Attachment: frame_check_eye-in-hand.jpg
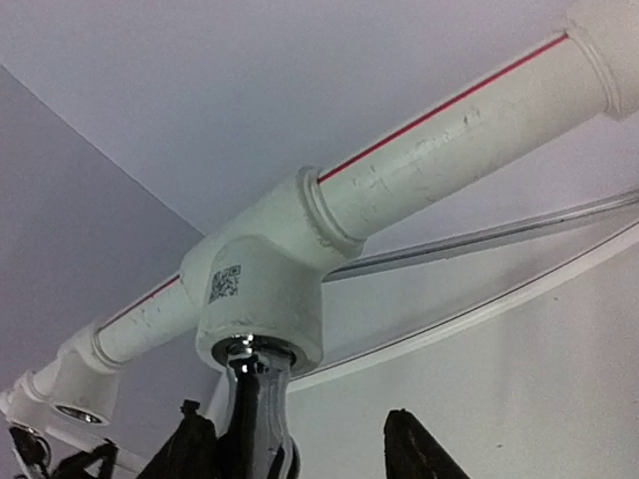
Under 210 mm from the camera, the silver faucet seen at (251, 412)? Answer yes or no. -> yes
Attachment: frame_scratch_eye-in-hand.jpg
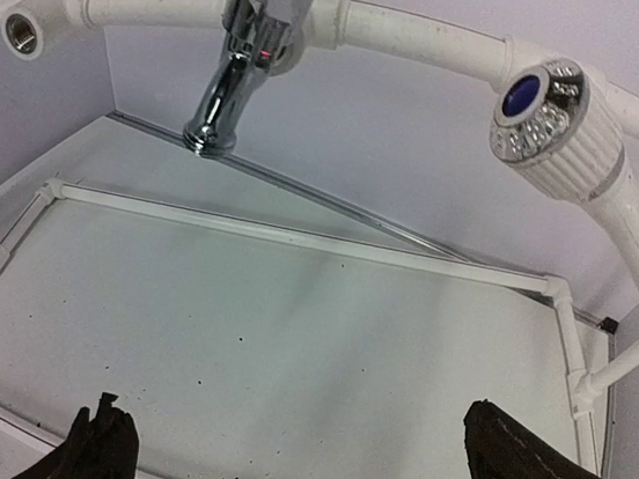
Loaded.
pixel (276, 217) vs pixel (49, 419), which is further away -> pixel (276, 217)
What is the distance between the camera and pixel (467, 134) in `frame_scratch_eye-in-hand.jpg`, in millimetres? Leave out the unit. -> 531
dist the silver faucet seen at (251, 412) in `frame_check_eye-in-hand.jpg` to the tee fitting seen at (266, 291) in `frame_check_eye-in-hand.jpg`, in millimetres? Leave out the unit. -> 35
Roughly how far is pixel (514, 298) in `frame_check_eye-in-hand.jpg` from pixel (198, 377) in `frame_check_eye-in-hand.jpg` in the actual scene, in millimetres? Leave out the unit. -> 619
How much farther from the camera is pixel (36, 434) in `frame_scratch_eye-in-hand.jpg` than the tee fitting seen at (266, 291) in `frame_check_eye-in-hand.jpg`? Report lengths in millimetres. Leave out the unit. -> 223
